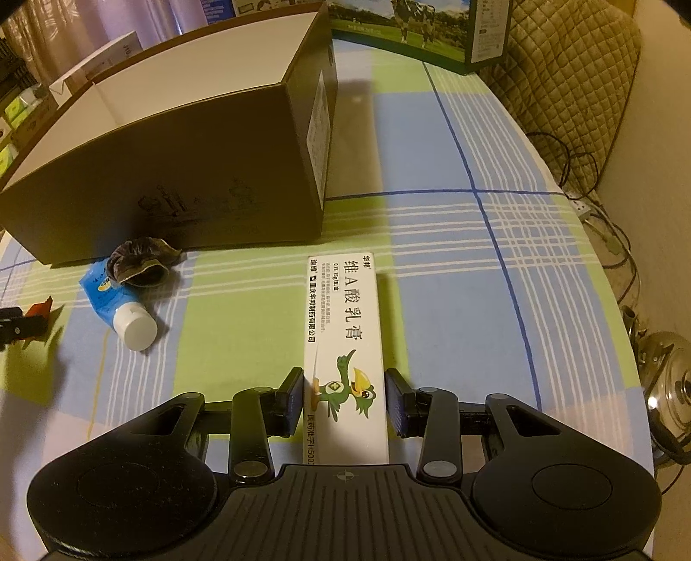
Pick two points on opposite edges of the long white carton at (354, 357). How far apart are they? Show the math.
True span: about 3.4 cm
Endpoints: (304, 359), (383, 357)
Span in the image = sqrt((383 - 304)^2 + (359 - 357)^2) = 79 px
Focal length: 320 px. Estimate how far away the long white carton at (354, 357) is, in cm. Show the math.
Distance = focal length * true span / span in the image = 320 * 3.4 / 79 = 13.8 cm
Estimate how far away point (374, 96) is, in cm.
31.6
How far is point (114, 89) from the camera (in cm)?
28.8
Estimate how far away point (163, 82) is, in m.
0.298
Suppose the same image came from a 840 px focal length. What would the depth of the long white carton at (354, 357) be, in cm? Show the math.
Distance = focal length * true span / span in the image = 840 * 3.4 / 79 = 36.2 cm
